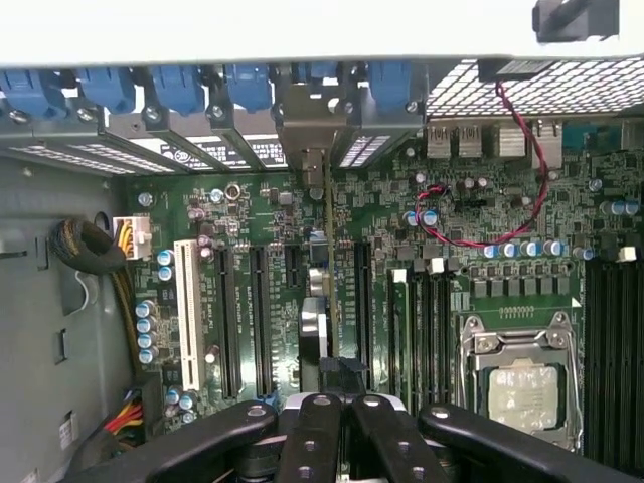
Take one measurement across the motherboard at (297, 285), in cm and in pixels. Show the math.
True size ≈ 27.7 cm
Endpoints: (134, 278), (587, 298)
Size in pixels = √((587 − 134)² + (298 − 278)²) = 453 px
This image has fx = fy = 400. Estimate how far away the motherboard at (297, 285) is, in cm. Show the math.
Depth = focal length × true size / size in pixels = 400 × 27.7 / 453 = 24.5 cm
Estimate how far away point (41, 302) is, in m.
0.166
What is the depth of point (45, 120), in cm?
12.0
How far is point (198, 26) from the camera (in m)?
0.082
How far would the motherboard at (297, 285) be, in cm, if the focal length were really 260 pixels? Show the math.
Depth = focal length × true size / size in pixels = 260 × 27.7 / 453 = 15.9 cm
